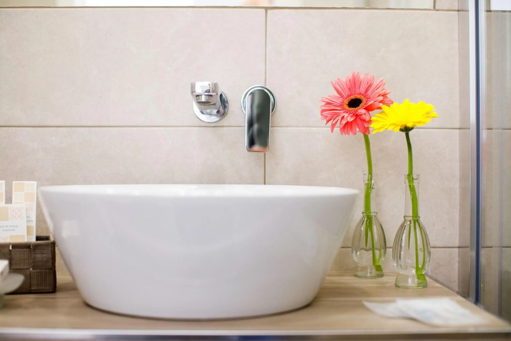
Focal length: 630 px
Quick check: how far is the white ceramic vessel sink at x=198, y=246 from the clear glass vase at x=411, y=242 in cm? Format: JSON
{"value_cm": 38.2}
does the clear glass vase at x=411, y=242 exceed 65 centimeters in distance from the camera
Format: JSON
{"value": true}
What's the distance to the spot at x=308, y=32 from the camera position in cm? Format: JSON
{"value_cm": 111.8}
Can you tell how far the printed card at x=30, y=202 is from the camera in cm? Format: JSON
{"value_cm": 97.0}
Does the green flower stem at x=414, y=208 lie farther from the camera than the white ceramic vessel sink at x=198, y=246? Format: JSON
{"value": true}
